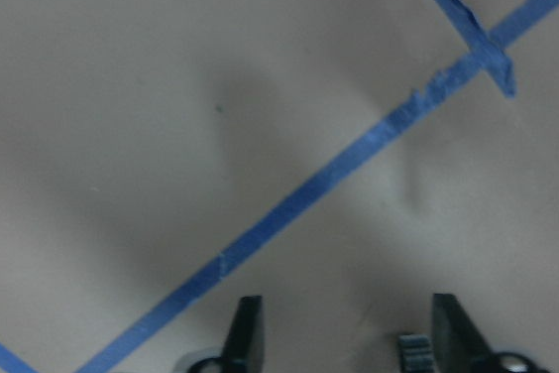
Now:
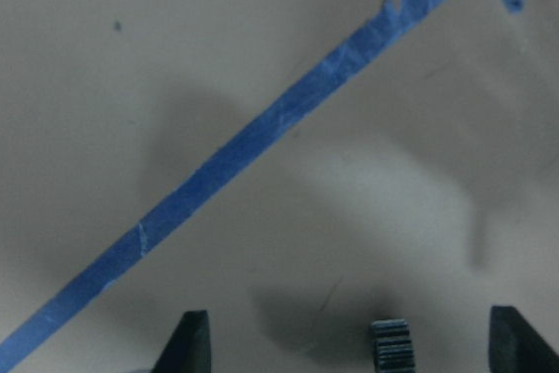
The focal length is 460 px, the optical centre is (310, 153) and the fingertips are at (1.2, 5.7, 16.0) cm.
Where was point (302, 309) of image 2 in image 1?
[343, 324]
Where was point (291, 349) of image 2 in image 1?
[333, 359]
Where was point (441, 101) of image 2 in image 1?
[455, 162]
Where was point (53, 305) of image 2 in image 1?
[147, 318]
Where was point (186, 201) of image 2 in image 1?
[258, 237]
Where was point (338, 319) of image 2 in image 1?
[372, 333]
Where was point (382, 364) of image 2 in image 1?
[408, 370]
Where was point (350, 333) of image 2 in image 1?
[382, 345]
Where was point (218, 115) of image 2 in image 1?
[285, 172]
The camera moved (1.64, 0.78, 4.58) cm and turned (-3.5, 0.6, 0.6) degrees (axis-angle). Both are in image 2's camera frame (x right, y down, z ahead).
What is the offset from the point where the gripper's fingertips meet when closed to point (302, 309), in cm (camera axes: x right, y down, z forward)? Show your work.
Same point in image 1: (343, 324)
Lens distortion: small
Without the rotation = (343, 324) rotated by (3.5, -0.6, -0.6) degrees = (339, 292)
Disparity in x = 339 - 302 = 37 px
Pixels from centre = 339 - 310 = 29 px
Depth = (focal length × move right - pixels from centre × move ahead) / disparity = (460 × 1.64 - 29 × 4.58) / 37 = (754.4 - 132.82) / 37 = 621.58 / 37 = 16.8 cm
Right of the camera = (x - centre x) × depth / focal length = (302 - 310) × 16.8 / 460 = -0.3 cm
Down from the camera = (y - centre y) × depth / focal length = (309 - 153) × 16.8 / 460 = 5.7 cm
Offset = (right, down, depth) - fingertips = (-0.3, 5.7, 16.8) - (1.2, 5.7, 16.0) = (-1.5, 0.0, 0.8) cm
Would the fingertips close on that exact spot? maybe
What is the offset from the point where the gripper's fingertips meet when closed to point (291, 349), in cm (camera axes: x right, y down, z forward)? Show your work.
Same point in image 1: (333, 359)
Lens distortion: small
Without the rotation = (333, 359) rotated by (3.5, -0.6, -0.6) degrees = (330, 326)
Disparity in x = 330 - 291 = 39 px
Pixels from centre = 330 - 310 = 20 px
Depth = (focal length × move right - pixels from centre × move ahead) / disparity = (460 × 1.64 - 20 × 4.58) / 39 = (754.4 - 91.6) / 39 = 662.8 / 39 = 17.0 cm
Right of the camera = (x - centre x) × depth / focal length = (291 - 310) × 17.0 / 460 = -0.7 cm
Down from the camera = (y - centre y) × depth / focal length = (349 - 153) × 17.0 / 460 = 7.2 cm
Offset = (right, down, depth) - fingertips = (-0.7, 7.2, 17.0) - (1.2, 5.7, 16.0) = (-1.9, 1.5, 1.0) cm
Would the fingertips close on that exact spot? maybe
